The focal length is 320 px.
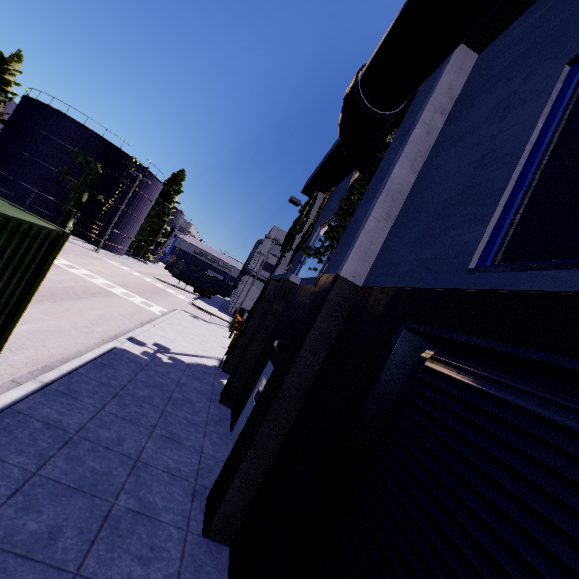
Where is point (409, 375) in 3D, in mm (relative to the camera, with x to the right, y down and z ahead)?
(1379, 984, 3681)

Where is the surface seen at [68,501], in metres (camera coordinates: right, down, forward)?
(-3.22, 3.09, 4.72)

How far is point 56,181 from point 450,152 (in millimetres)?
44267

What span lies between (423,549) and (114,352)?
10.9 metres

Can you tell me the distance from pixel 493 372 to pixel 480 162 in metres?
2.73

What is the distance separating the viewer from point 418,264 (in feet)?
13.9

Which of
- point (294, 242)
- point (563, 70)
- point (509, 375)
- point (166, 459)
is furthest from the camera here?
point (294, 242)

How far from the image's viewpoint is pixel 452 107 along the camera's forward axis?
5.94m

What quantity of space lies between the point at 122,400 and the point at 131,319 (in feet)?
32.3

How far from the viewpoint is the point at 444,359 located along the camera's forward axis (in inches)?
134

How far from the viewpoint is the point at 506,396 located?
2.53 m

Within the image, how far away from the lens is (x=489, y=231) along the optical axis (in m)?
3.31

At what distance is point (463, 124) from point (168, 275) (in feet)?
192

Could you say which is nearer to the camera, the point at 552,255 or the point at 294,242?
the point at 552,255

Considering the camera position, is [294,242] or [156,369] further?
[294,242]

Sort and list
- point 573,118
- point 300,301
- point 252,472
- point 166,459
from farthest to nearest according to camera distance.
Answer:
point 300,301, point 166,459, point 252,472, point 573,118

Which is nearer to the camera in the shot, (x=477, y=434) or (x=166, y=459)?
(x=477, y=434)

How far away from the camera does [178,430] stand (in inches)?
321

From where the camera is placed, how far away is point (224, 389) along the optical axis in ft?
38.5

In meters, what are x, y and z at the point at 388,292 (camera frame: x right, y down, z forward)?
(1.44, 0.04, 4.63)

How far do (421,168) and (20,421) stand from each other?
28.0ft

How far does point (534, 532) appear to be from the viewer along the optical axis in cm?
194

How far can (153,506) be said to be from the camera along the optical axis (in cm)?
542
